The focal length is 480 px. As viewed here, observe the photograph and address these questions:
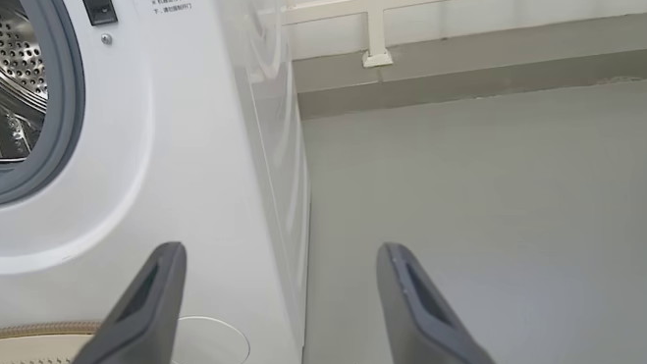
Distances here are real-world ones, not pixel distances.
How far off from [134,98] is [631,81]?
43.80 inches

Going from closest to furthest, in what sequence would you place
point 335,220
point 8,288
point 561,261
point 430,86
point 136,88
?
1. point 136,88
2. point 8,288
3. point 561,261
4. point 335,220
5. point 430,86

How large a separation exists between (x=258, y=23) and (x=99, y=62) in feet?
0.571

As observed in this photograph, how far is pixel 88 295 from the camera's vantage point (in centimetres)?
50.0

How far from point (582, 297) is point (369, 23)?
744mm

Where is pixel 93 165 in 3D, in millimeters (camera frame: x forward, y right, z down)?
(428, -212, -15)

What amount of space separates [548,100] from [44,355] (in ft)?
3.462

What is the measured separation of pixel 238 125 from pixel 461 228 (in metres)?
0.499

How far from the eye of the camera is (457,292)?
2.209 ft

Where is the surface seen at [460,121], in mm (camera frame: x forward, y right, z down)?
(1078, 291, -129)

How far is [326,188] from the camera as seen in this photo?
3.013 feet

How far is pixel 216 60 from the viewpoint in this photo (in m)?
0.357

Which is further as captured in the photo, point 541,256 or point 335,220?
point 335,220

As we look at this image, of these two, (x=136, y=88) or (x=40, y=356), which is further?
(x=40, y=356)

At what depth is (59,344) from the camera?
521 mm

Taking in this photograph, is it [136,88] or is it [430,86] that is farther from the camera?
[430,86]

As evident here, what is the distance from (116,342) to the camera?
0.240 feet

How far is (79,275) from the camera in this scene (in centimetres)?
48.3

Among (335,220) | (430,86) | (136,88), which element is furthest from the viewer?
(430,86)

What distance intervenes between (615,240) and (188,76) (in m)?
0.644

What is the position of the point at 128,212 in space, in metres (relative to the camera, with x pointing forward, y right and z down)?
(0.436, -0.182, 0.029)

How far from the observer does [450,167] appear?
93.6 cm

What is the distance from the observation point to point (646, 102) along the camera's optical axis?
1.040m
